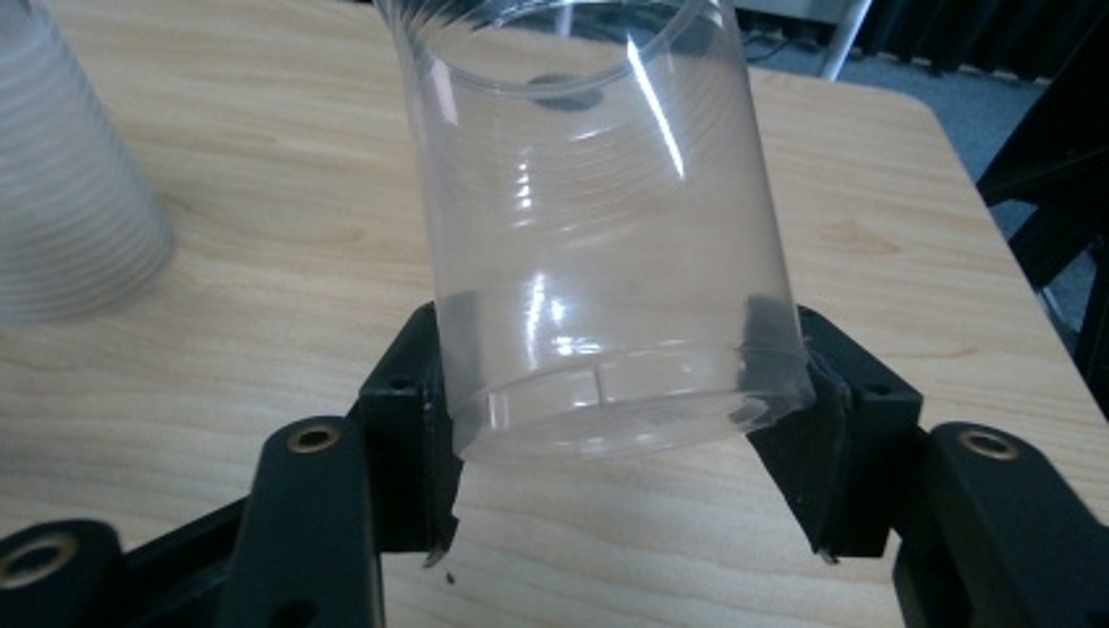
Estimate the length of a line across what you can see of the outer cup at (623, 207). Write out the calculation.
Actual size ~ 4.8 cm
Endpoints: (431, 240), (766, 183)
Size in pixels = sqrt((766 - 431)**2 + (240 - 183)**2) = 340 px
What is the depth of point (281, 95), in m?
0.334
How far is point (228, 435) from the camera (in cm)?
18.7
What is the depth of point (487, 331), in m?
0.073
